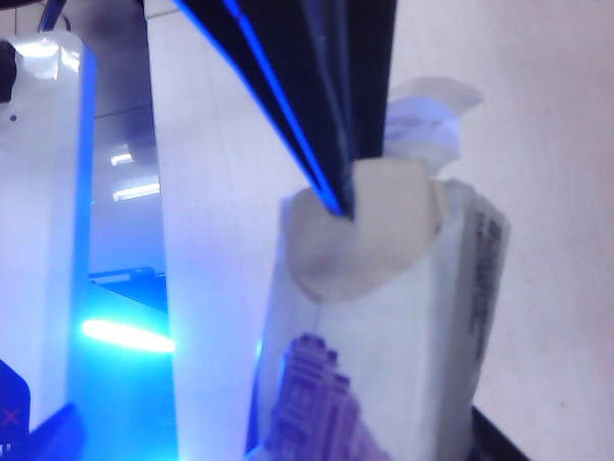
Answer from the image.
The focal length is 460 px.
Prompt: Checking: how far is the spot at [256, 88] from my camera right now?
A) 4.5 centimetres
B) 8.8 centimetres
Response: B

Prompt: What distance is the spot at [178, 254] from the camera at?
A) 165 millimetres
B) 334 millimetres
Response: B

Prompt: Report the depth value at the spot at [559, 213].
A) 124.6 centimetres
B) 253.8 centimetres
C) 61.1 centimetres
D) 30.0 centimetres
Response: D

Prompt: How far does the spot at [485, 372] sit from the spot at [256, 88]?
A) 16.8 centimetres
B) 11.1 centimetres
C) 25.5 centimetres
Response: C

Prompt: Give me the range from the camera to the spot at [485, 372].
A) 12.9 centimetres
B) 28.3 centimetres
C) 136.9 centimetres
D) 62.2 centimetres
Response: B

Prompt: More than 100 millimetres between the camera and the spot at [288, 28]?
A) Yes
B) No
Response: B

